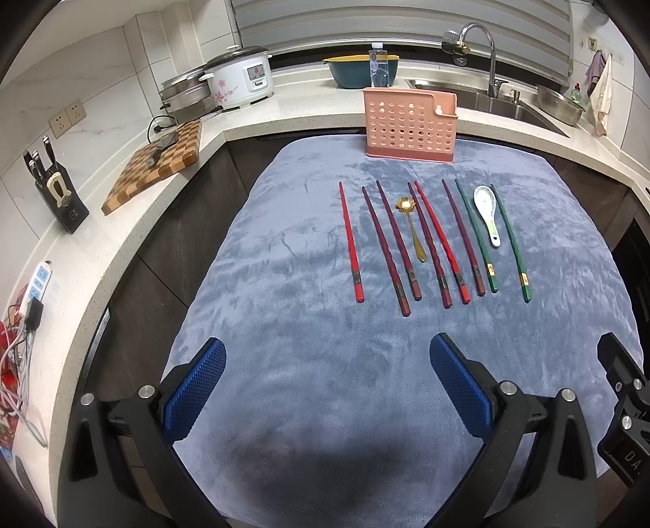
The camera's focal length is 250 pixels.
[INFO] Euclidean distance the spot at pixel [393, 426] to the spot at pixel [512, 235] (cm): 30
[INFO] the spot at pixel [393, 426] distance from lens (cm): 18
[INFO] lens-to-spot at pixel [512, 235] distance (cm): 29
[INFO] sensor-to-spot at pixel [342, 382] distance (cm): 22
